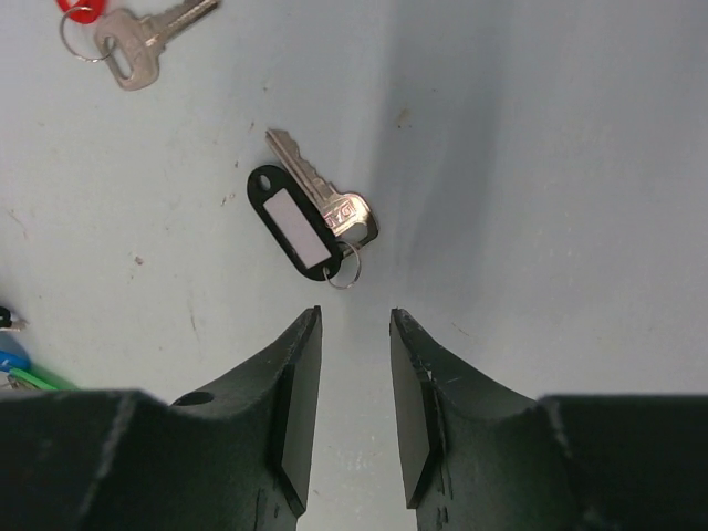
1. If something is placed just left of the black-tagged key at pixel (293, 220) in the picture, is it on the side of the black-tagged key at pixel (293, 220) that faces the red tag at pixel (84, 17)?
Yes
2. If you cut out the small key at pixel (141, 39) and the black-tagged key at pixel (293, 220) and pasted them in a row keeping their left-to-right order, which would be leftmost, the black-tagged key at pixel (293, 220) or the small key at pixel (141, 39)?
The small key
3. Reading the image line by line, starting at the top like a page of text, which of the small key at pixel (141, 39) or the black-tagged key at pixel (293, 220) comes later?
The black-tagged key
4. For a grab at the centre of this view, which way would the grab be too far relative to the small key at pixel (141, 39), right or left?
Right
